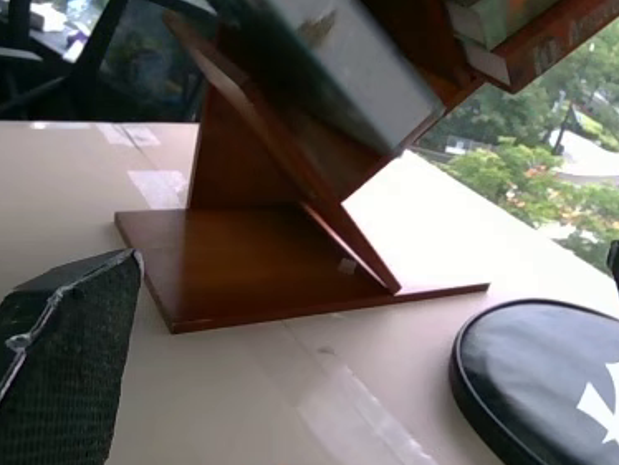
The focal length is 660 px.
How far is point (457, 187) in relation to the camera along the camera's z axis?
765 mm

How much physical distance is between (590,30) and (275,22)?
0.176 meters

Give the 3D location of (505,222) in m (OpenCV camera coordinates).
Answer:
(0.212, -0.011, 0.699)

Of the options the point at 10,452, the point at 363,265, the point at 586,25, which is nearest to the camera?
the point at 10,452

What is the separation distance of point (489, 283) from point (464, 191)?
244 millimetres

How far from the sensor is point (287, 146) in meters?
0.383

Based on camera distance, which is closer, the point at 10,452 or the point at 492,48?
the point at 10,452

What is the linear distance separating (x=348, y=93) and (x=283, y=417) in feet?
0.592

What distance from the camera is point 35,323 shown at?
0.072m

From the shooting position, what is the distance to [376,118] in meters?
0.376

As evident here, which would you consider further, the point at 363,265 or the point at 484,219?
the point at 484,219

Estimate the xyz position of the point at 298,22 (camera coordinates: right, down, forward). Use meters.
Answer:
(-0.006, -0.110, 0.335)

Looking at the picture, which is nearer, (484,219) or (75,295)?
(75,295)

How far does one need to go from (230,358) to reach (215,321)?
0.100ft

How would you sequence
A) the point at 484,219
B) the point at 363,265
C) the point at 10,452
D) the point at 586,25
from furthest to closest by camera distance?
1. the point at 484,219
2. the point at 363,265
3. the point at 586,25
4. the point at 10,452

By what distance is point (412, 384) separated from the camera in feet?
1.304

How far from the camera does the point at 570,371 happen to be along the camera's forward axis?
0.424 meters

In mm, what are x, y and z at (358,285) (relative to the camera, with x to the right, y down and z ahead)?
(36, 39, 482)

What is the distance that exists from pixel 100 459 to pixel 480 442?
31.8cm

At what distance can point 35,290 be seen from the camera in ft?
0.256

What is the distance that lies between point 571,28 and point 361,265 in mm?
231

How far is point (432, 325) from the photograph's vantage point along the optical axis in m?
0.468

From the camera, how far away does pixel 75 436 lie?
7.8 centimetres
